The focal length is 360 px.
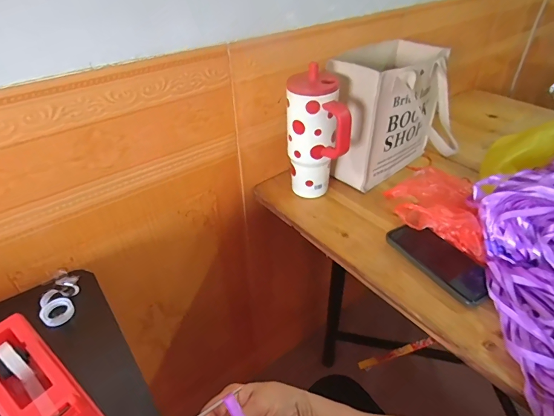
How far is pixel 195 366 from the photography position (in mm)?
885

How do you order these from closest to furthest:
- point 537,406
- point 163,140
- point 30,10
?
1. point 537,406
2. point 163,140
3. point 30,10

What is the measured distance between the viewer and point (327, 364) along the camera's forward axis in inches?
49.46

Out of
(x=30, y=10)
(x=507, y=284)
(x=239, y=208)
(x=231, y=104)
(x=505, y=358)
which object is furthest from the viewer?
(x=30, y=10)

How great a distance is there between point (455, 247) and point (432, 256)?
0.138 ft

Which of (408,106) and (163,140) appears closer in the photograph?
(163,140)

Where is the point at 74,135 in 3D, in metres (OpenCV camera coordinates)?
(-0.270, -0.096, 0.483)

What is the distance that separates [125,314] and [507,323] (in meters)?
0.615

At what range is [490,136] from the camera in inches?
34.82

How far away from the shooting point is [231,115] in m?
0.625

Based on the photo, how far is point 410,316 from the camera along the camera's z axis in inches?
19.58

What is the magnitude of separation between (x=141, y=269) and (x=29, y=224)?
0.684 ft

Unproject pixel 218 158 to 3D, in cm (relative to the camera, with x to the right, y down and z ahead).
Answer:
(-10.5, -8.9, 64.2)

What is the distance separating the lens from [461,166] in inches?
30.85

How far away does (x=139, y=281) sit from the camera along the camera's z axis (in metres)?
0.676

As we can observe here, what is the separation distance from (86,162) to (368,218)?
18.23 inches

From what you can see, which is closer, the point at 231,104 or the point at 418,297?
the point at 418,297

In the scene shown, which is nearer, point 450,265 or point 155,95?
point 155,95

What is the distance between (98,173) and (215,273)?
0.382 meters

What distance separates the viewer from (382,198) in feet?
2.282

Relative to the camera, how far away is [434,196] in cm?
60.9

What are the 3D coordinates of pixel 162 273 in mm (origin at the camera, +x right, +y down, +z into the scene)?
(-224, 128, 710)

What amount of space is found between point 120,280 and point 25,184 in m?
0.239
